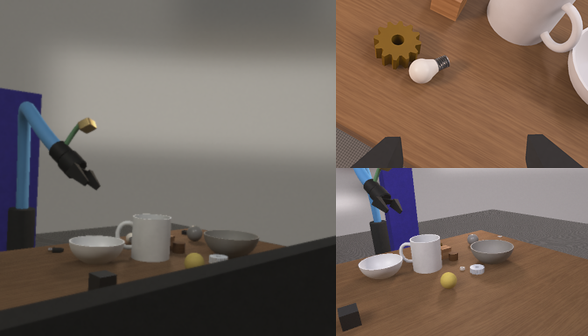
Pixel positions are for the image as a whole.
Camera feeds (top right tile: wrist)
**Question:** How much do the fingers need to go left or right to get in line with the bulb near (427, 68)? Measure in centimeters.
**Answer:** About 3.5 centimeters to the left, I think.

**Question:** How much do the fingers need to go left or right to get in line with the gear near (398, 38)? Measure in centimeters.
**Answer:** About 6.8 centimeters to the left, I think.

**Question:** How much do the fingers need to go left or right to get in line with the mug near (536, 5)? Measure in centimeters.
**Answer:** About 7.4 centimeters to the right, I think.

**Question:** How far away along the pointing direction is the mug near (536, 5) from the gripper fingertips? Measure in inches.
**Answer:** Approx. 7.1 inches.

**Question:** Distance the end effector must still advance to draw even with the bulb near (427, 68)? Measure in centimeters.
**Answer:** Looks like 15.0 centimeters.

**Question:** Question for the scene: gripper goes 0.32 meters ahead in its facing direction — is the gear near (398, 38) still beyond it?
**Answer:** no

